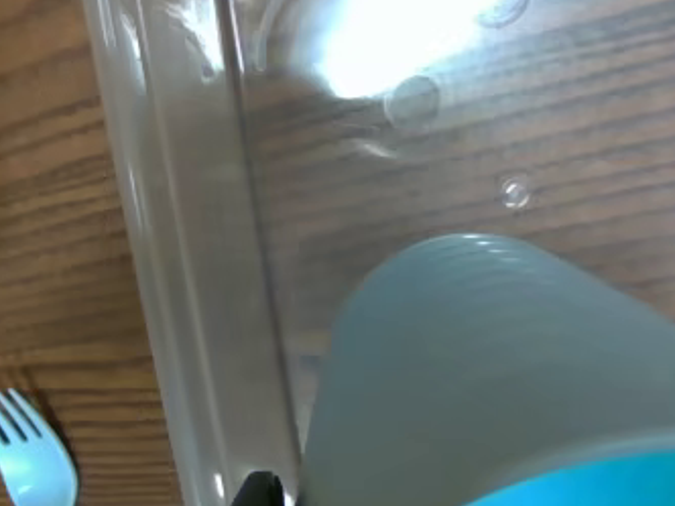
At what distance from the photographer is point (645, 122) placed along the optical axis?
0.209m

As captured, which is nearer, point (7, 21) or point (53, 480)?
point (7, 21)

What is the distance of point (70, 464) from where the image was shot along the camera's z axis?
0.730 feet

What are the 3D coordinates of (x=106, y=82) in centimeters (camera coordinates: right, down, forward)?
(-7.1, -5.3, 20.0)

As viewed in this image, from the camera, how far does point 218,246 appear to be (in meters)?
0.212

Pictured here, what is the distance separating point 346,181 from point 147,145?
64mm

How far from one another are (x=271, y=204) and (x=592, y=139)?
10.2 cm

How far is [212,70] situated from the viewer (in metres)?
0.200

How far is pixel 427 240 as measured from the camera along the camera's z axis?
21.2 cm

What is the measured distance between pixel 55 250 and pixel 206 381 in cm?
6.6

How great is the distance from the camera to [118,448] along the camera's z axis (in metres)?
0.226

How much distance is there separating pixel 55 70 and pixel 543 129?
0.496ft

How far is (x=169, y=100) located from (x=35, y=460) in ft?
0.431

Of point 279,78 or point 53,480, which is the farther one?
point 53,480

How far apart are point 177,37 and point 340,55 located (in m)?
0.049

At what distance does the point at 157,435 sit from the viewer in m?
0.226

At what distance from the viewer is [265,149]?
0.206 meters

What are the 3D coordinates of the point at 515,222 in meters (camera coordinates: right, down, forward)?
(0.056, -0.010, 0.214)

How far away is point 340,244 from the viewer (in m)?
0.214

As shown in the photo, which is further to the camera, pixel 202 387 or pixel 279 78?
pixel 202 387

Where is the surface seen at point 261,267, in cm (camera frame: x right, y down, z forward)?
(-2.5, 0.5, 21.4)
